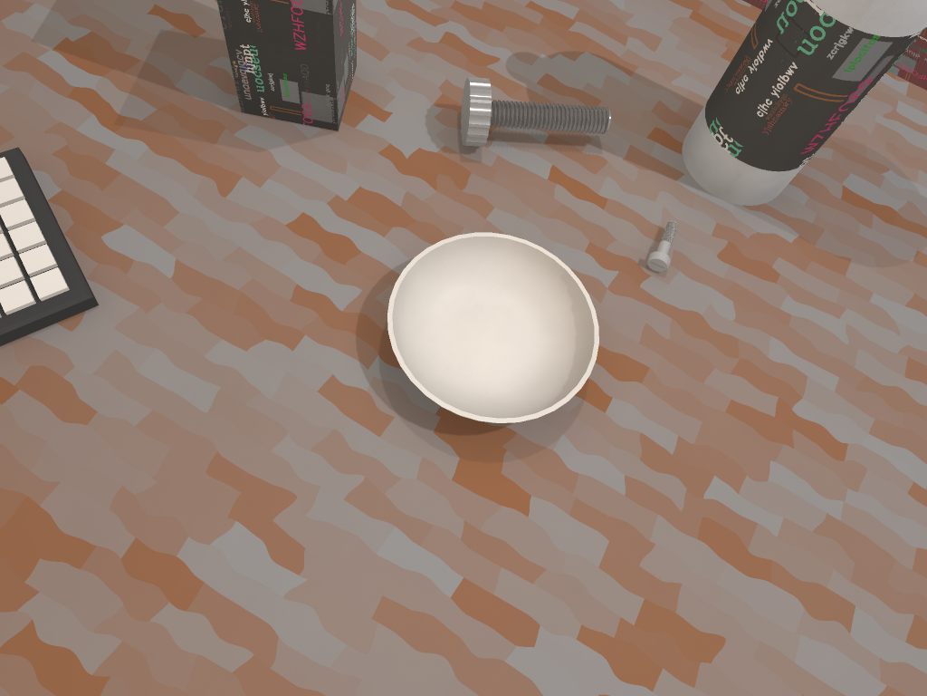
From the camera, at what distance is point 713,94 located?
487 mm

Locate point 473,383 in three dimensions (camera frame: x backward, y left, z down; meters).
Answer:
(-0.413, -0.006, 0.022)

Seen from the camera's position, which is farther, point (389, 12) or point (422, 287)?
point (389, 12)

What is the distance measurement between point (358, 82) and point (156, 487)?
0.335m

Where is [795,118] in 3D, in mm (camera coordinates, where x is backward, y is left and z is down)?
(-436, -220, -152)

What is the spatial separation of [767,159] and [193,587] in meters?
0.461

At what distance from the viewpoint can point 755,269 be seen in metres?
0.490

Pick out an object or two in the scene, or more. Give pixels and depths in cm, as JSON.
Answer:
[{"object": "bowl", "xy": [492, 327], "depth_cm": 43.3}]

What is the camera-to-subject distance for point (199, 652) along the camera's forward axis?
1.092 feet

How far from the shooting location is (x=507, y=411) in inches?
15.59

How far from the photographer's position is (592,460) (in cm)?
40.6

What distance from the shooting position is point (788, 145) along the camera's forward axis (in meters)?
0.457

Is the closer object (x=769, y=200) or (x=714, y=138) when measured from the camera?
(x=714, y=138)

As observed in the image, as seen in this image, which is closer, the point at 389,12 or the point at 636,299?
the point at 636,299

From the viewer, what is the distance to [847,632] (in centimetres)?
38.2

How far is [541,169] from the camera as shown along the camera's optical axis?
0.504 m

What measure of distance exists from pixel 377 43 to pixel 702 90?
0.914 ft

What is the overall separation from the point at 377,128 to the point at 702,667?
0.418 metres
